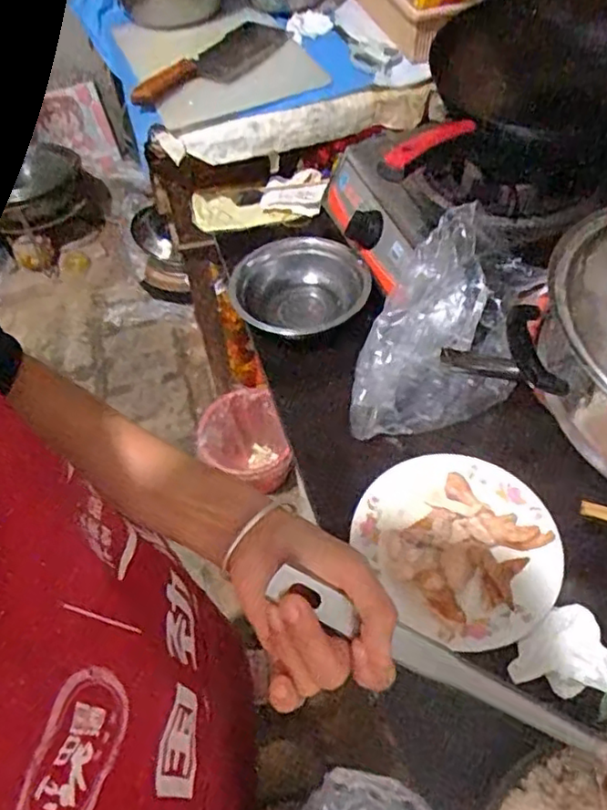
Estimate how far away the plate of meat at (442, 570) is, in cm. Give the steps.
Edges: (350, 544), (563, 544)
Physical size across the view ~ 21.0 cm
Size in pixels = 563 - 350 = 213 px
Focal length ~ 630 px
Distance = focal length * physical size / size in pixels = 630 * 21.0 / 213 = 62.1 cm
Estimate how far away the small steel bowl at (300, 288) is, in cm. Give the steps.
Edges: (227, 288), (371, 288)
Physical size across the view ~ 19.0 cm
Size in pixels = 371 - 227 = 144 px
Distance = focal length * physical size / size in pixels = 630 * 19.0 / 144 = 83.1 cm
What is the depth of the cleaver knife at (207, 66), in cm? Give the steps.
Edges: (142, 106), (280, 29)
Physical size across the view ~ 23.3 cm
Size in pixels = sqrt((280 - 142)**2 + (106 - 29)**2) = 158 px
Distance = focal length * physical size / size in pixels = 630 * 23.3 / 158 = 92.9 cm
